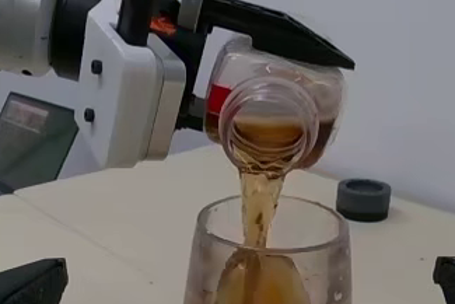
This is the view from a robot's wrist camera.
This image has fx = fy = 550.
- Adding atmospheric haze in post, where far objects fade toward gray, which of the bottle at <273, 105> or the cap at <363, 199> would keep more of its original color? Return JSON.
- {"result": "the bottle"}
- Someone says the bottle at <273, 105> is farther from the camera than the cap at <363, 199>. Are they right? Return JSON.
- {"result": "no"}
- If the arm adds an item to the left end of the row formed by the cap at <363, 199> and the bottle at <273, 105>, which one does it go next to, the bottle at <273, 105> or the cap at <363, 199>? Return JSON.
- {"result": "the bottle"}
